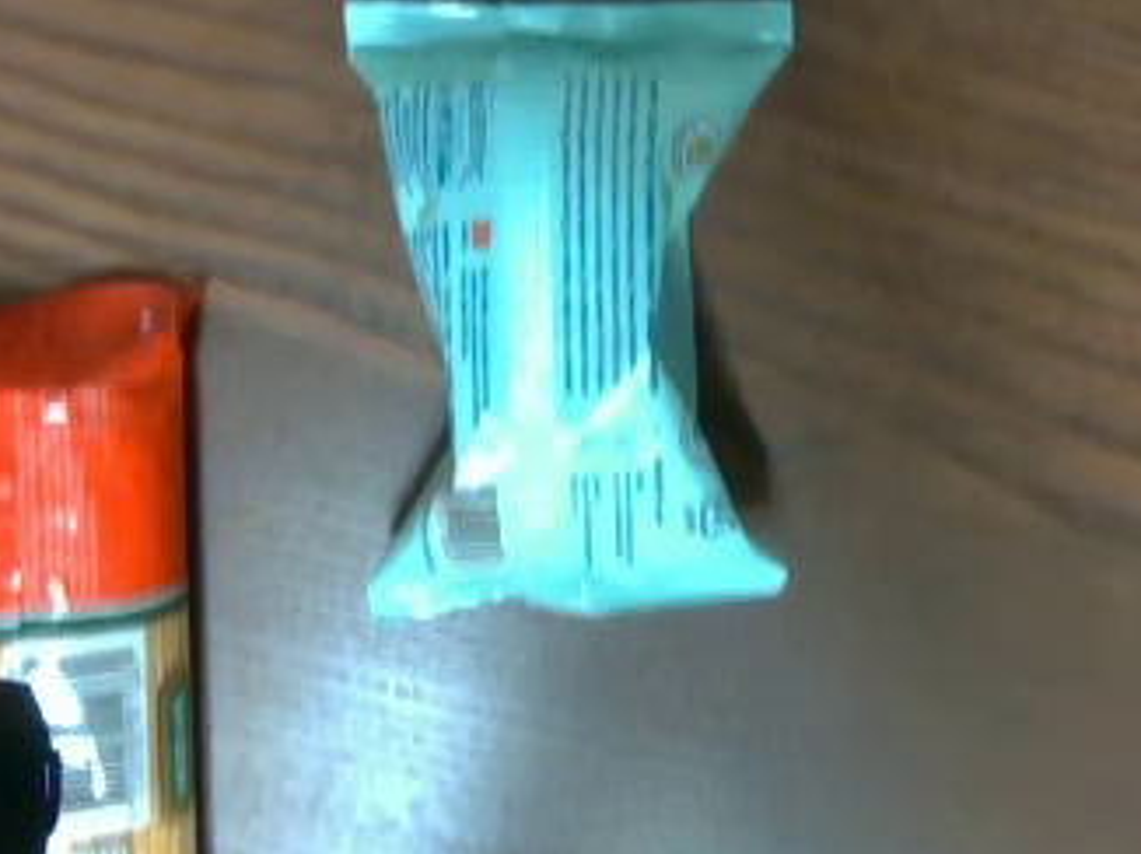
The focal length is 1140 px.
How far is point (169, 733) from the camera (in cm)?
24.5
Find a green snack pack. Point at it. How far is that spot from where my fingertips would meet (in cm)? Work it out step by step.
Where the fingertips would meet: at (574, 750), depth ≈ 9.5 cm
Green snack pack: at (561, 103), depth ≈ 22.2 cm
Ahead = object depth − fingertip depth = 22.2 − 9.5 = 12.7 cm
Right of the fingertips ≈ -0.4 cm
Down from the fingertips ≈ -8.2 cm
Distance = √(ahead² + right² + down²) = √(12.7² + (-0.4)² + (-8.2)²) = 15.1 cm
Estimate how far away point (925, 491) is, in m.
0.27
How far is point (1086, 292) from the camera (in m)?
0.26
